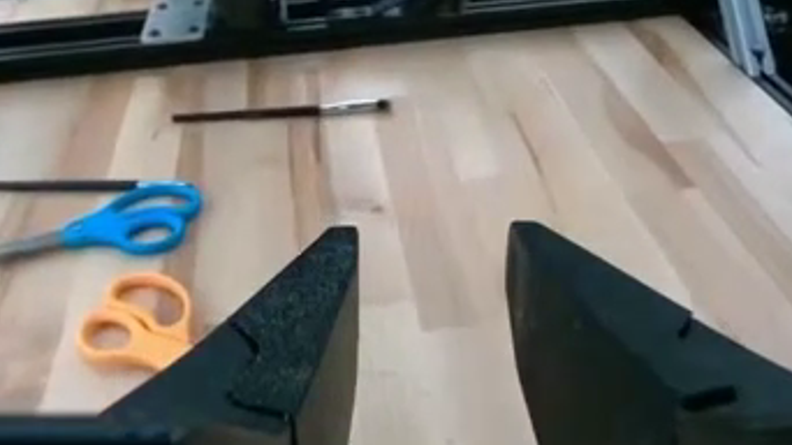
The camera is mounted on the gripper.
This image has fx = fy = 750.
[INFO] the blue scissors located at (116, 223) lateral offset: left: 6.0 in
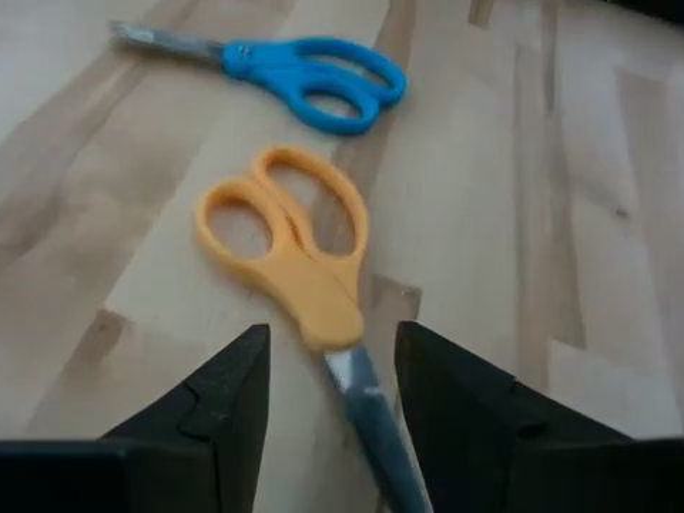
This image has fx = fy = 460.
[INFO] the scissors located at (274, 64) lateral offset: left: 0.7 in
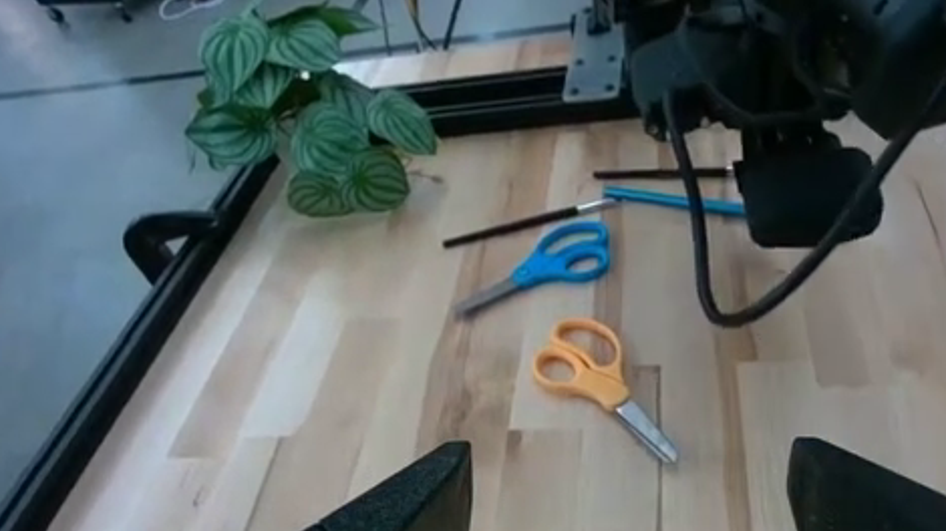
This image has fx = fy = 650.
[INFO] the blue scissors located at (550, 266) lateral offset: left: 1.0 in
